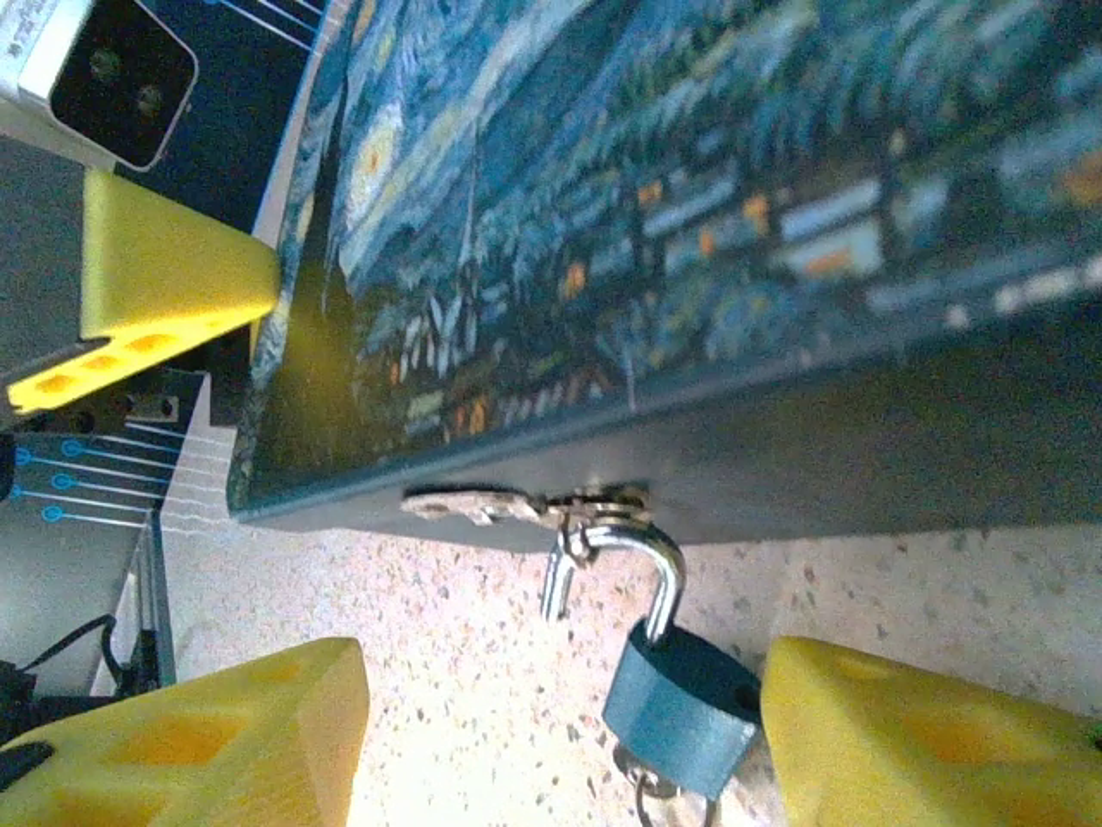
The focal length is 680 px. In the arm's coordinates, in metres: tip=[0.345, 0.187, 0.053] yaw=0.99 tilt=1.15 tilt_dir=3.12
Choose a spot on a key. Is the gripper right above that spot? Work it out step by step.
Key: pixel (643, 798)
Going straight down, the gripper lands at: (665, 677)
Error right in the picture ≈ -0.029 m
Error up in the picture ≈ -0.020 m
Picture right, in the arm's axes = (cos(yaw), sin(yaw)) = (cos(0.99), sin(0.99)) = (0.549, 0.836)
Picture up, in the arm's axes = (-sin(yaw), cos(yaw)) = (-0.836, 0.549)
Move = error right · picture right + error up · picture up = -0.029 · (0.549, 0.836) + (-0.020) · (-0.836, 0.549) = (0.001, -0.035) m
New position = tip + move = (0.345, 0.187) + (0.001, -0.035) = (0.346, 0.152) m
Length of the move = √(0.001² + (-0.035)²) = 0.035 m
Lined up (within 0.02 m)? 0.035 ≥ 0.02, so no
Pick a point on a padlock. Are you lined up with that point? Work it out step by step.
Padlock: pixel (681, 698)
Going straight down, the gripper lands at: (665, 677)
Error right in the picture ≈ 0.002 m
Error up in the picture ≈ -0.003 m
Picture right, in the arm's axes = (cos(yaw), sin(yaw)) = (cos(0.99), sin(0.99)) = (0.549, 0.836)
Picture up, in the arm's axes = (-sin(yaw), cos(yaw)) = (-0.836, 0.549)
Move = error right · picture right + error up · picture up = 0.002 · (0.549, 0.836) + (-0.003) · (-0.836, 0.549) = (0.004, 0.000) m
New position = tip + move = (0.345, 0.187) + (0.004, 0.000) = (0.349, 0.187) m
Length of the move = √(0.004² + 0.000²) = 0.004 m
Lined up (within 0.02 m)? 0.004 < 0.02, so yes
